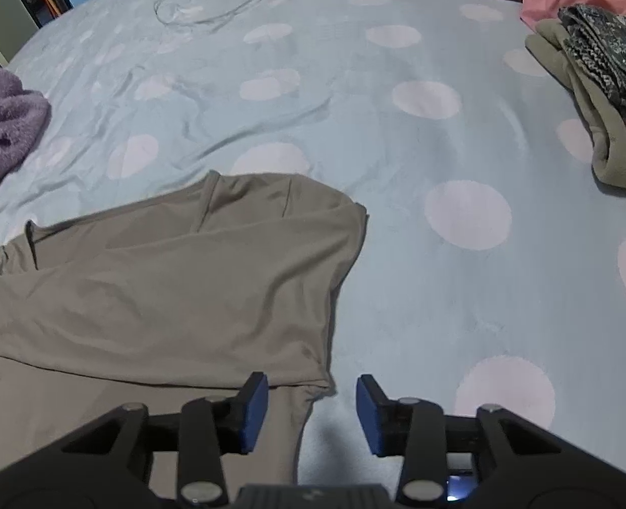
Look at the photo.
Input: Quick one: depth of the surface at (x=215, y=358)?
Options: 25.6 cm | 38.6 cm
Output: 25.6 cm
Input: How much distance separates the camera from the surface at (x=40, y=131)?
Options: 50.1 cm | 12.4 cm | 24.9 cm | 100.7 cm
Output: 50.1 cm
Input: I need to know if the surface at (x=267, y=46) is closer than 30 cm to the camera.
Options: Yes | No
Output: No
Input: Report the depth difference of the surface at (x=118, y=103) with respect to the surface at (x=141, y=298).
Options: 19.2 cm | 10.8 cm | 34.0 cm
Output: 19.2 cm
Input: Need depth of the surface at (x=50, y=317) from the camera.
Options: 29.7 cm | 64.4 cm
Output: 29.7 cm
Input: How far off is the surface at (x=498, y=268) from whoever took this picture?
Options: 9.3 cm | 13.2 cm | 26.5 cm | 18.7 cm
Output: 26.5 cm
